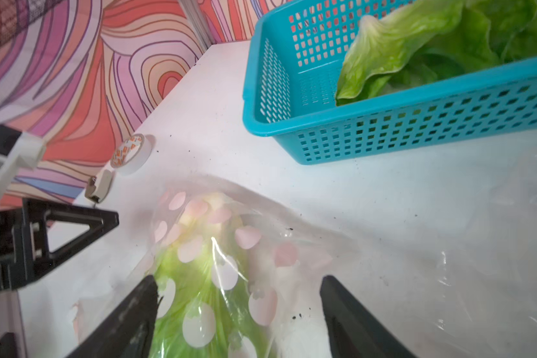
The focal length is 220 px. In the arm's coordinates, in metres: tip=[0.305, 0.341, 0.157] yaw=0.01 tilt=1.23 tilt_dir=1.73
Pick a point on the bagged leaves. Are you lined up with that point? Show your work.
Bagged leaves: pixel (200, 291)
Where the gripper would land if it went straight down: (302, 332)
Gap right in the image ~ -0.063 m
Gap up in the image ~ 0.019 m
Image right, in the arm's axes = (cos(yaw), sin(yaw)) = (cos(0.01), sin(0.01)) = (1.000, 0.010)
Image up, in the arm's axes = (-sin(yaw), cos(yaw)) = (-0.010, 1.000)
Move = gap right * image right + gap up * image up = -0.063 * (1.000, 0.010) + 0.019 * (-0.010, 1.000) = (-0.063, 0.018) m
Goal = tip + move = (0.305, 0.341) + (-0.063, 0.018) = (0.242, 0.359) m
Length of the move = sqrt((-0.063)**2 + 0.018**2) = 0.066 m
Lined up (within 0.02 m)? 0.066 >= 0.02, so no
